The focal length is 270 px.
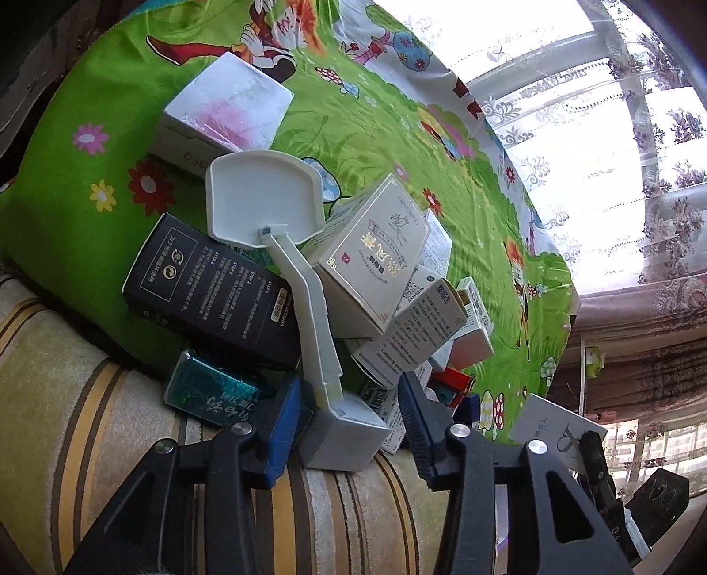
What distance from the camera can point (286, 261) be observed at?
0.12 metres

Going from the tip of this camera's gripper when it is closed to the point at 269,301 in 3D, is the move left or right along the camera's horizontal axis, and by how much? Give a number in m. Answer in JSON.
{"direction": "left", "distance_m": 0.034}

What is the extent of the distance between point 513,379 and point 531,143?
591 millimetres

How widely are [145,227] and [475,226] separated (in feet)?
1.36

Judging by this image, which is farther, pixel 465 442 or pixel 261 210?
pixel 261 210

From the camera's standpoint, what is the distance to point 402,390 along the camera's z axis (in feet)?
0.32

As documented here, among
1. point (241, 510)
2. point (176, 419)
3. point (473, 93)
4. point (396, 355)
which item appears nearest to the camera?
point (241, 510)

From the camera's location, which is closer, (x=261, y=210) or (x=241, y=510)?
(x=241, y=510)

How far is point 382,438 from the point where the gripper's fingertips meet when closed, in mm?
43

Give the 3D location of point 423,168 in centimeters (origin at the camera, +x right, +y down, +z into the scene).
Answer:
(9.6, -17.6, 31.0)

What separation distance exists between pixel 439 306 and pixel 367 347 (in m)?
0.05

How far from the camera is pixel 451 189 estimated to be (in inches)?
13.82

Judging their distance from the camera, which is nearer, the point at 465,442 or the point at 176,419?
the point at 465,442

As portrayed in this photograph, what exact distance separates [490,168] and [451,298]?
1.696 feet

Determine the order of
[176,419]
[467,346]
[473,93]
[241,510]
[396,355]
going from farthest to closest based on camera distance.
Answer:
[473,93] > [467,346] > [396,355] > [176,419] > [241,510]

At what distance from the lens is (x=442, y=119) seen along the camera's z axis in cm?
42.0

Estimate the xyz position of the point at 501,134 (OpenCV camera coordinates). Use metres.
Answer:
(0.382, -0.429, 0.505)

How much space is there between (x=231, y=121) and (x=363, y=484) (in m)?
0.22

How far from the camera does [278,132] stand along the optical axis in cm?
17.7

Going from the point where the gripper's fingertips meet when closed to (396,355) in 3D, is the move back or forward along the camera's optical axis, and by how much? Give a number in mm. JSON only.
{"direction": "forward", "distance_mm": 25}

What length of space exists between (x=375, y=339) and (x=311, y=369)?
0.141 feet

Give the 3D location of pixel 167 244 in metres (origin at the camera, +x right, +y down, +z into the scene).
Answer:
(-0.072, -0.024, 0.089)

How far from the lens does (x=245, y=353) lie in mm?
109

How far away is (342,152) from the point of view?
21.7 centimetres

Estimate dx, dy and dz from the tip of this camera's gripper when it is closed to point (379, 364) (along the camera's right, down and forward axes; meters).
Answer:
(0.018, -0.001, 0.024)

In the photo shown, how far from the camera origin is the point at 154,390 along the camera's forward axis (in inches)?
3.98

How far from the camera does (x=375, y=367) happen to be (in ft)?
0.51
